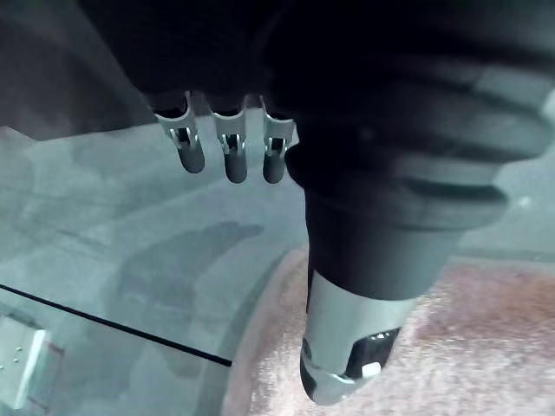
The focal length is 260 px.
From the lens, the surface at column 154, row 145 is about 291 millimetres away.
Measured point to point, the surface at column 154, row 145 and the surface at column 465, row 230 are 309 millimetres apart.
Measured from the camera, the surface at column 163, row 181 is 271 millimetres away.
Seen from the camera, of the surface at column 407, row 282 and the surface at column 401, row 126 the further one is the surface at column 407, row 282.
